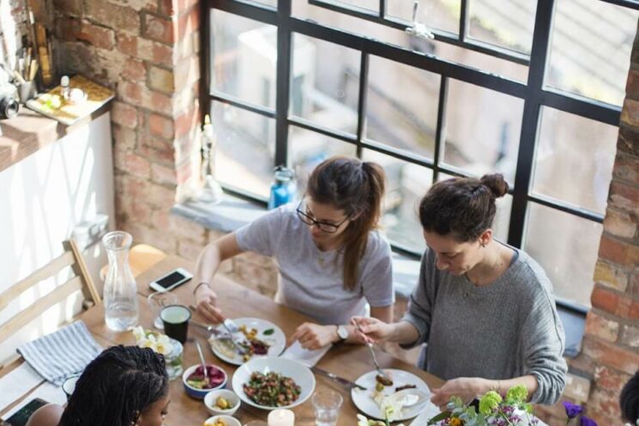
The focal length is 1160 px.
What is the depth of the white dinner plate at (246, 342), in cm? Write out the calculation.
Edges: (210, 349), (281, 330)
Actual size ~ 22.6 cm
Size in the image = sqrt((281 - 210)**2 + (349 - 330)**2) = 73 px
Distance = focal length * actual size / size in the image = 1160 * 22.6 / 73 = 359.1 cm
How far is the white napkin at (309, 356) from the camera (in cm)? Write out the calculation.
Edges: (284, 350), (324, 356)
Actual size ~ 12.3 cm
Size in the image = sqrt((324 - 284)**2 + (356 - 350)**2) = 40 px
Distance = focal length * actual size / size in the image = 1160 * 12.3 / 40 = 356.7 cm
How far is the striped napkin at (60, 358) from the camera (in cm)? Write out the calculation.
Edges: (35, 373), (90, 331)
Actual size ~ 20.7 cm
Size in the image = sqrt((90 - 35)**2 + (373 - 331)**2) = 69 px
Distance = focal length * actual size / size in the image = 1160 * 20.7 / 69 = 348.0 cm
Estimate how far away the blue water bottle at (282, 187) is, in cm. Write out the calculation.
Edges: (282, 166), (276, 208)
Actual size ~ 17.1 cm
Size in the image = sqrt((282 - 276)**2 + (208 - 166)**2) = 42 px
Distance = focal length * actual size / size in the image = 1160 * 17.1 / 42 = 472.3 cm
